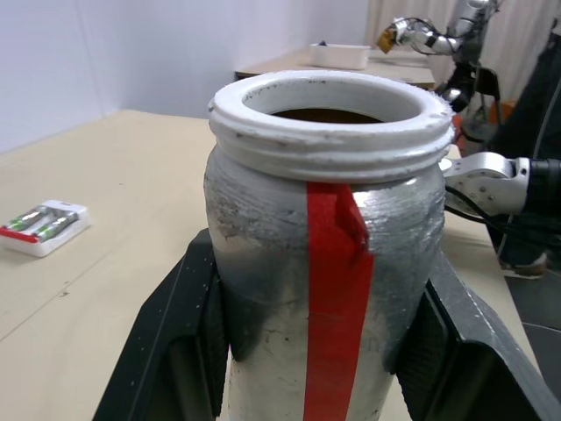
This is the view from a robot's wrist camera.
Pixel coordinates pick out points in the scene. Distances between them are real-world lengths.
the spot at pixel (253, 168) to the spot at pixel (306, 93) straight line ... 23mm
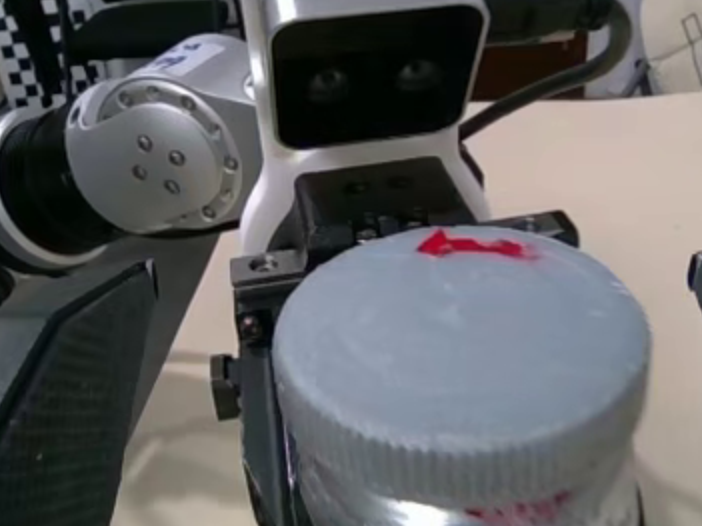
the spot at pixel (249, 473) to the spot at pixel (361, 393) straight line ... 59mm
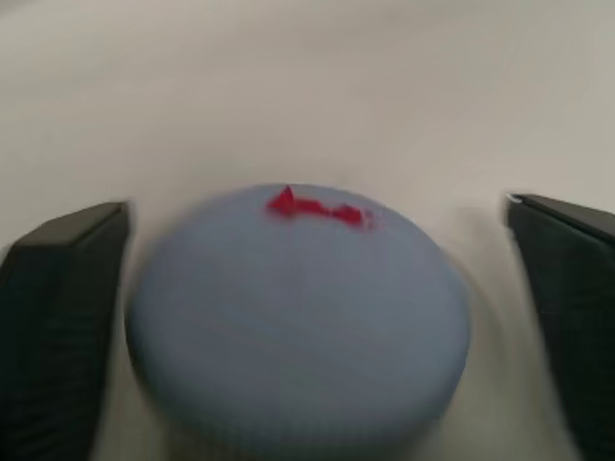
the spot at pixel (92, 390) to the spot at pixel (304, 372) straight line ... 24mm
